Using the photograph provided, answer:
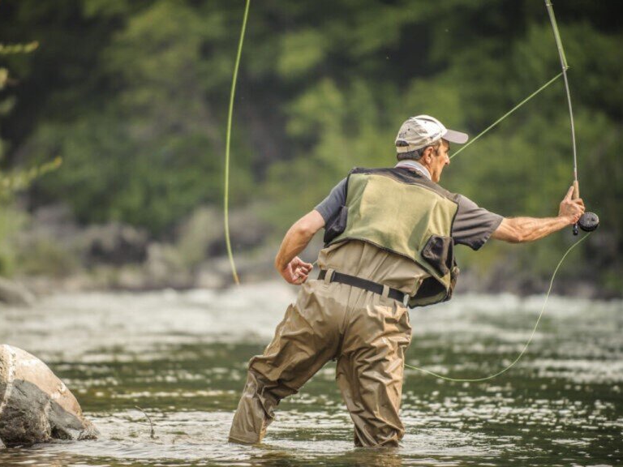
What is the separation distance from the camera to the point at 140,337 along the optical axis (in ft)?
106

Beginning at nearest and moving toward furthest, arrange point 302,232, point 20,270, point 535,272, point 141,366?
point 302,232 < point 141,366 < point 535,272 < point 20,270

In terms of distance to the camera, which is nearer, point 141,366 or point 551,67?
point 141,366

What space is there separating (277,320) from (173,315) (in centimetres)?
301

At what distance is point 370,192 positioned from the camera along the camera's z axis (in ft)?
41.6

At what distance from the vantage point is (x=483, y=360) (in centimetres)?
2681

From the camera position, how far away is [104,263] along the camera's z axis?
77.5m

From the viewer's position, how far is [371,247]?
41.4 ft

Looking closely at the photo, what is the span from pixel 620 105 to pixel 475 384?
4133 centimetres

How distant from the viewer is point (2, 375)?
14.6m

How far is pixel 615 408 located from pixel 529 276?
41.3m

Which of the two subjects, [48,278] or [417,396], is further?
[48,278]

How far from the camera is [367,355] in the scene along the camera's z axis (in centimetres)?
1256

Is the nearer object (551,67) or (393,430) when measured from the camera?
(393,430)

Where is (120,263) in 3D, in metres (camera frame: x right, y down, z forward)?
(-6.03, 0.93, 78.09)

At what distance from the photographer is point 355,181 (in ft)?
41.9

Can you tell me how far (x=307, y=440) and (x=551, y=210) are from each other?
4609 cm

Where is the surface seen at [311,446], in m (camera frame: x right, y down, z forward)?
(0.00, 1.21, 14.07)

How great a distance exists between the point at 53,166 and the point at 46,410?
7.53 m

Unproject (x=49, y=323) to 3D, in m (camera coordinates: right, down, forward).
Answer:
(-3.88, 1.34, 36.54)

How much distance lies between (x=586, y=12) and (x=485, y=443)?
200ft

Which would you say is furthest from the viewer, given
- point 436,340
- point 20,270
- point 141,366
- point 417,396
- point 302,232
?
point 20,270

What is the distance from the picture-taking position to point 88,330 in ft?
114
